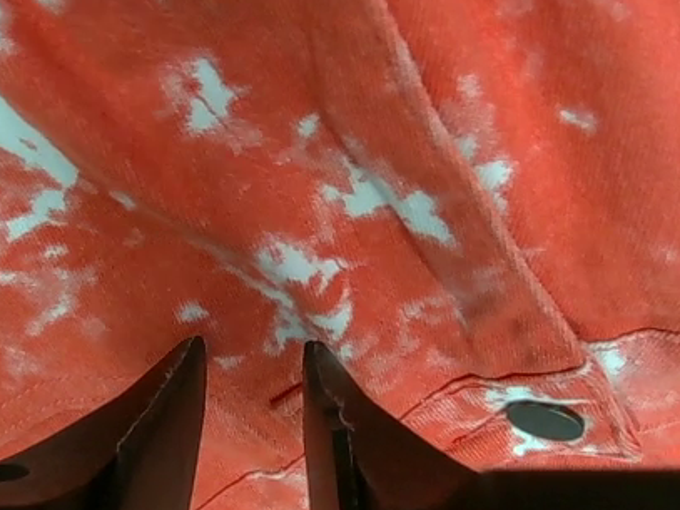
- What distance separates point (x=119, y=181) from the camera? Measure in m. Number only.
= 0.121
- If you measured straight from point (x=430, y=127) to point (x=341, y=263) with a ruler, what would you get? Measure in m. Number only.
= 0.035
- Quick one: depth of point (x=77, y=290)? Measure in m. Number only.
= 0.137
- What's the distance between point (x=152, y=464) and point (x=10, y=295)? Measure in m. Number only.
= 0.072
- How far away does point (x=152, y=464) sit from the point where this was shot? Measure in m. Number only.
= 0.084
